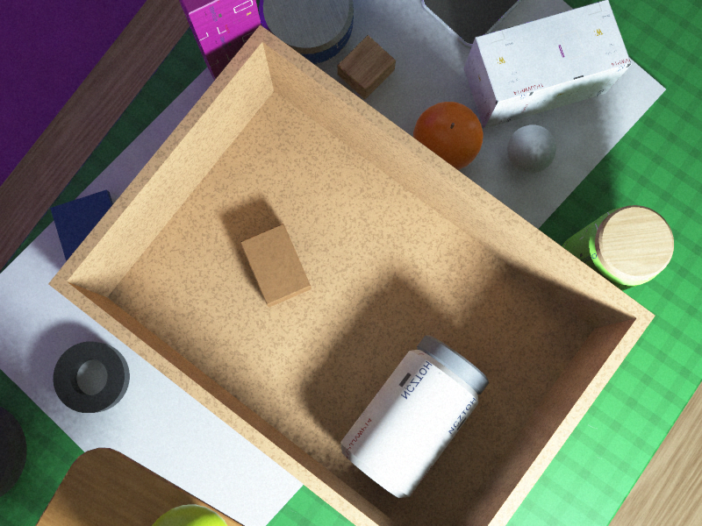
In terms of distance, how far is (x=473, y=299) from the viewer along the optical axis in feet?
2.61

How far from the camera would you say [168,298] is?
2.604ft

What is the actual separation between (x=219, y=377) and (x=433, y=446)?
7.83 inches

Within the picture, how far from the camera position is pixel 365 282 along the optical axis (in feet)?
2.62

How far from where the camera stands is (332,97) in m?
0.71

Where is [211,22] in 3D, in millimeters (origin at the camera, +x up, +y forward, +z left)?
(180, 667, 104)

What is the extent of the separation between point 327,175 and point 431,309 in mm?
152

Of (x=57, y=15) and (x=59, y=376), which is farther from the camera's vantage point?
(x=57, y=15)

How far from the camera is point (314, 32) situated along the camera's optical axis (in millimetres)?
796

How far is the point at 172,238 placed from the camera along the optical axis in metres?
0.80

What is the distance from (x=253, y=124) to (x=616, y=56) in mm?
323

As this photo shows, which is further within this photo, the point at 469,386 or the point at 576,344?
the point at 576,344

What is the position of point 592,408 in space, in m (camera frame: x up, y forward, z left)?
(-0.128, 0.788, -0.213)

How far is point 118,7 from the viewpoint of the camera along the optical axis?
4.757 ft

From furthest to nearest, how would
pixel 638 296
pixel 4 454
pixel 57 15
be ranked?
pixel 57 15
pixel 638 296
pixel 4 454

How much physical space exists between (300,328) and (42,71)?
0.80 metres

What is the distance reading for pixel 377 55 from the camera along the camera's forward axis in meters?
0.80
